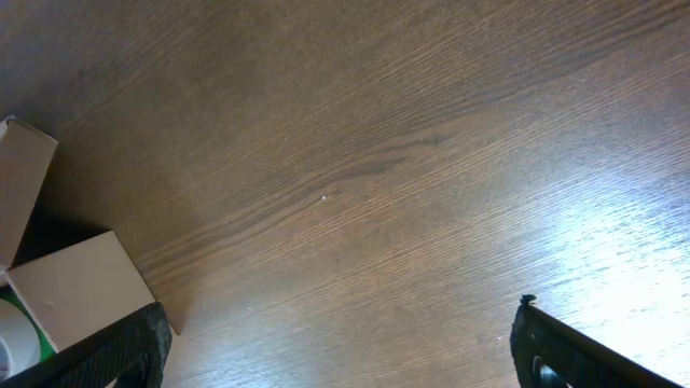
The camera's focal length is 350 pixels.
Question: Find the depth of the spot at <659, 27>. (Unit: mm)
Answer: 236 mm

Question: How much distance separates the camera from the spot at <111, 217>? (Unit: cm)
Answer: 35.4 cm

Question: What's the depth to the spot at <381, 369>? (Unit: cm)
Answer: 33.7 cm

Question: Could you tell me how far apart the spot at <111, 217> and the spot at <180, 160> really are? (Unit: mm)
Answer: 105 mm

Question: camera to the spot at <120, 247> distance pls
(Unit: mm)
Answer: 359 mm

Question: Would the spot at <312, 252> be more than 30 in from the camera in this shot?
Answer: no

